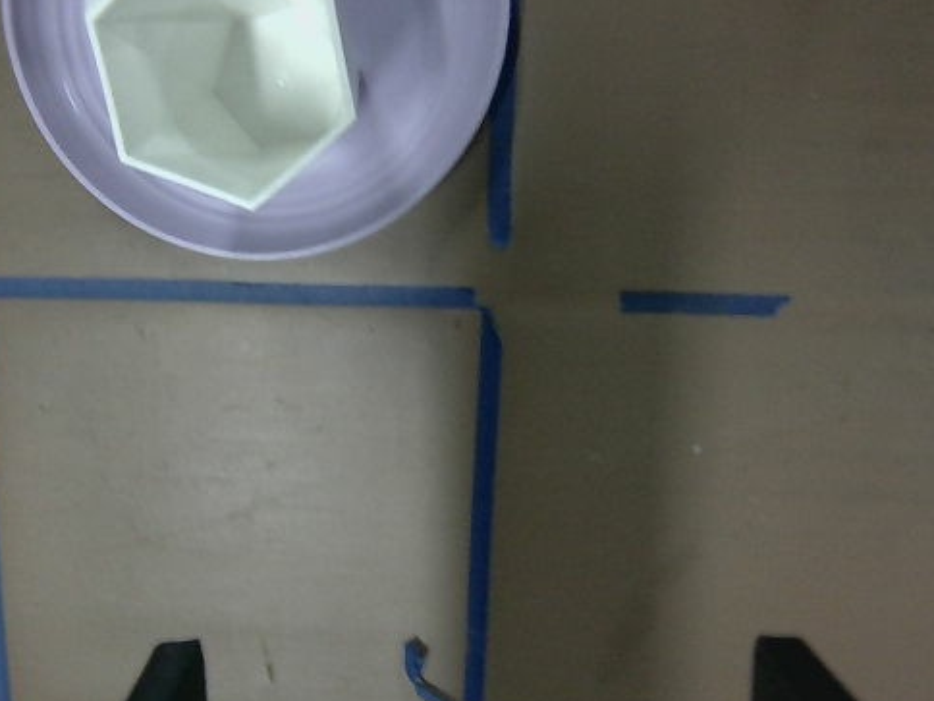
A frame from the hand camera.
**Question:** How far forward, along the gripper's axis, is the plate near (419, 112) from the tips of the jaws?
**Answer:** Looks like 0.225 m.

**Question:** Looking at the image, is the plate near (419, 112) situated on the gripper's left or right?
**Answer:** Left, as far as I can tell.

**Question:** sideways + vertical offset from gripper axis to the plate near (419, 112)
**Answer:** Shift 0.010 m to the left and 0.124 m up.

